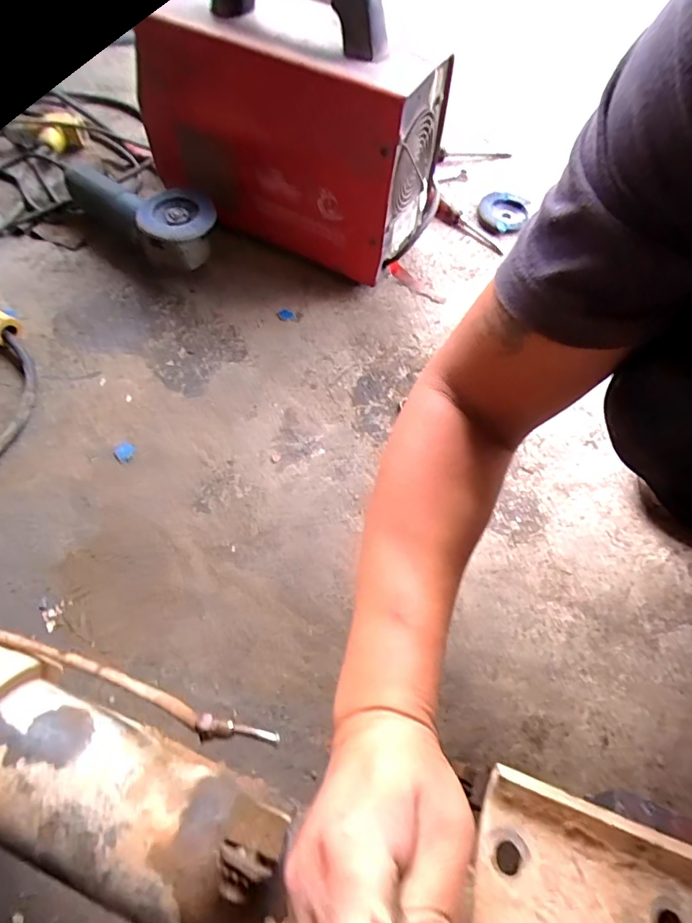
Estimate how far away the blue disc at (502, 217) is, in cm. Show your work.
Endpoints: (476, 214), (528, 214)
True size ~ 8.4 cm
Size in pixels = 528 - 476 = 52 px
Focal length ~ 490 px
Distance from the camera = focal length * true size / size in pixels = 490 * 8.4 / 52 = 79.2 cm
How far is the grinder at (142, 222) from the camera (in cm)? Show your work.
Endpoints: (65, 182), (216, 219)
True size ~ 21.9 cm
Size in pixels = sqrt((216 - 65)**2 + (219 - 182)**2) = 155 px
Distance from the camera = focal length * true size / size in pixels = 490 * 21.9 / 155 = 69.2 cm
